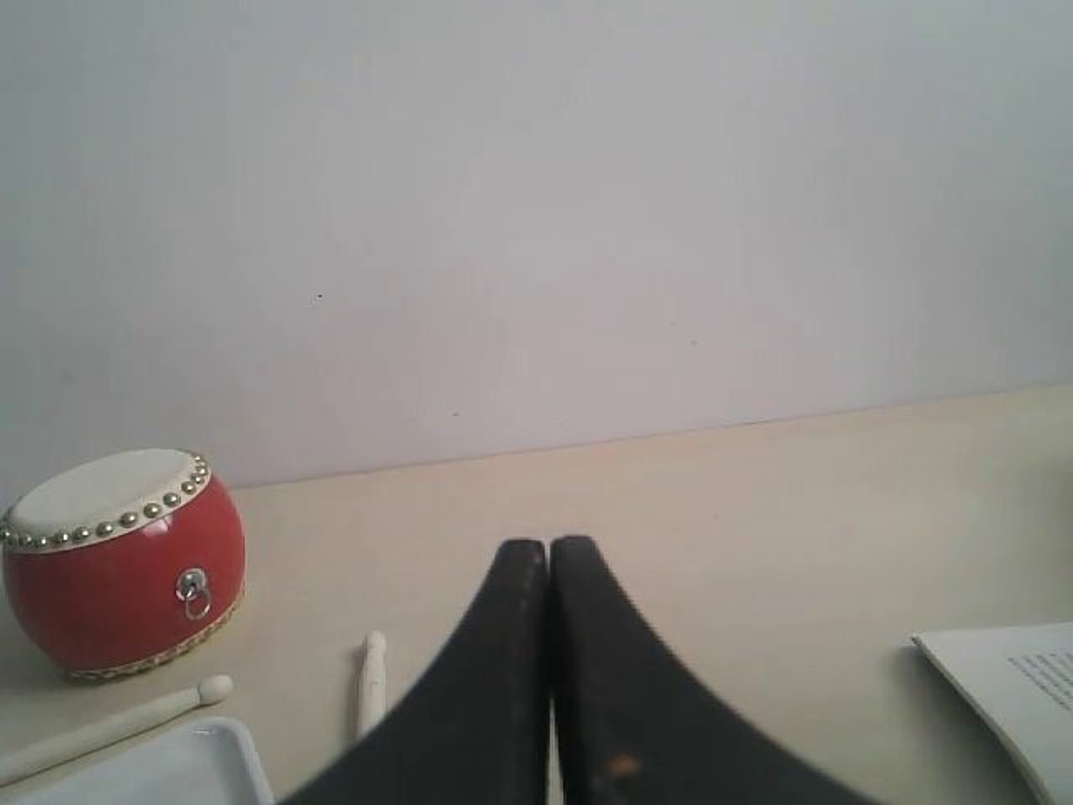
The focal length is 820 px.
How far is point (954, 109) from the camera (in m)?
0.61
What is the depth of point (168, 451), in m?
0.55
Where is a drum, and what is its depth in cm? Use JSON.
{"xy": [123, 562], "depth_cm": 47.5}
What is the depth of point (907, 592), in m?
0.47
